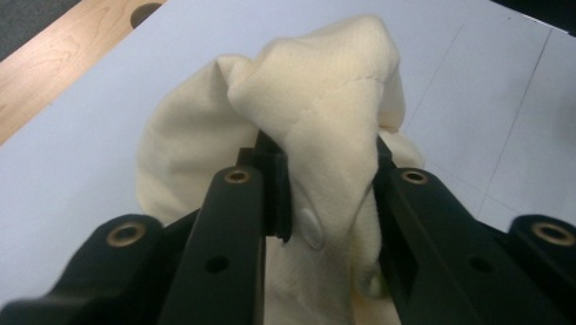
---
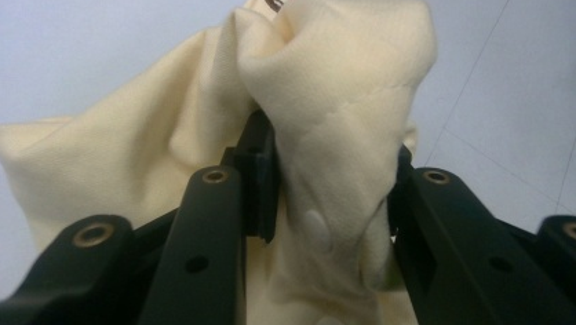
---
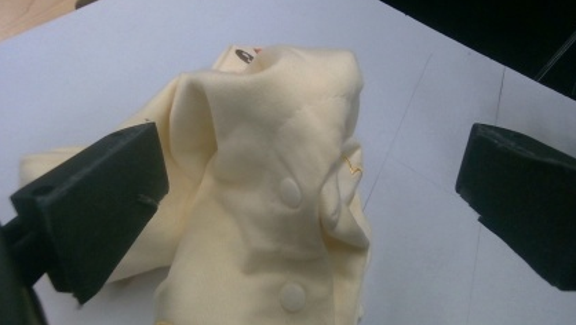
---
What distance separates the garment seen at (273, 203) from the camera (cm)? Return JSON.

{"answer_cm": 9.9}

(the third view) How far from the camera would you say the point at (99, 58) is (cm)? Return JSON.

{"answer_cm": 24.6}

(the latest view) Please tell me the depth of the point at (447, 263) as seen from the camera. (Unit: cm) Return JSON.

{"answer_cm": 21.7}

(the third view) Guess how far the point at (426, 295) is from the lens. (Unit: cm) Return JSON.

{"answer_cm": 20.1}

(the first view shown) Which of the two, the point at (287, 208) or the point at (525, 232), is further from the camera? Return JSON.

{"answer": "point at (287, 208)"}

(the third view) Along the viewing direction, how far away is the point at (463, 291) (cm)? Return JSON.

{"answer_cm": 20.9}

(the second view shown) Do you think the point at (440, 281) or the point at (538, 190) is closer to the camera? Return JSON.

{"answer": "point at (440, 281)"}

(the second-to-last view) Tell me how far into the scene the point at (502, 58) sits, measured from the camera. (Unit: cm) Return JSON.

{"answer_cm": 24.7}

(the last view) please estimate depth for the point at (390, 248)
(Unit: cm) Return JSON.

{"answer_cm": 21.3}

